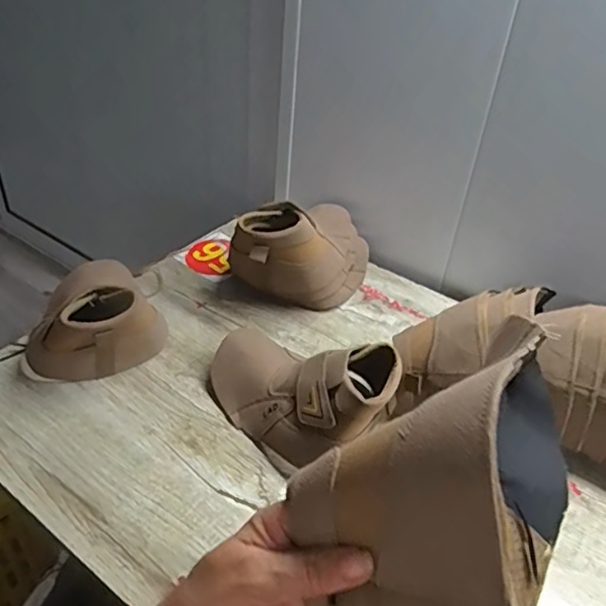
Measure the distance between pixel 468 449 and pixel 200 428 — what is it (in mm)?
438

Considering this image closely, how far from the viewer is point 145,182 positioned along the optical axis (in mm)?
1856

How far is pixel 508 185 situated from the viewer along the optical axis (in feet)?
2.62

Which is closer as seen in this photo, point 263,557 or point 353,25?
point 263,557

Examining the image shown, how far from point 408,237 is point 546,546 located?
62.6 centimetres

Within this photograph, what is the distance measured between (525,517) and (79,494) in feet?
1.39

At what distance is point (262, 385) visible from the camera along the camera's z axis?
2.144 feet

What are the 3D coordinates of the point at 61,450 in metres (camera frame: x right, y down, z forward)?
(-0.256, 0.157, 0.603)

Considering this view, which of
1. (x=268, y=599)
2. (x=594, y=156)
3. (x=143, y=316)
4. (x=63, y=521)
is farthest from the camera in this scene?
(x=594, y=156)

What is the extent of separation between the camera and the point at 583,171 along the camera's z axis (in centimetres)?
77.2

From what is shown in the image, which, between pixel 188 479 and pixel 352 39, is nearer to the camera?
pixel 188 479

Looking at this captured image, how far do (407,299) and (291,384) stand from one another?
12.39 inches

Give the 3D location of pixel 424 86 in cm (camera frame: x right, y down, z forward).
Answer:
(17.2, -30.6, 80.7)

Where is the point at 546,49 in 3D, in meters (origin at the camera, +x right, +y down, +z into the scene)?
(0.307, -0.319, 0.719)

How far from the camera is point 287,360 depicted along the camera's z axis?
679mm

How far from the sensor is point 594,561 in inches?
21.83

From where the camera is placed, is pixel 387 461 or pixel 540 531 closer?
pixel 387 461

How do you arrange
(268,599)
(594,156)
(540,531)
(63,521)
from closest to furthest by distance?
1. (268,599)
2. (540,531)
3. (63,521)
4. (594,156)

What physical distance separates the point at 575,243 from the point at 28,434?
2.439 feet

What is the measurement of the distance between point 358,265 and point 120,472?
479mm

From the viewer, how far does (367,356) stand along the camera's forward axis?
0.62m

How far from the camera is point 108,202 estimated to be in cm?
191.5

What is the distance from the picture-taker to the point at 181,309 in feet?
2.65
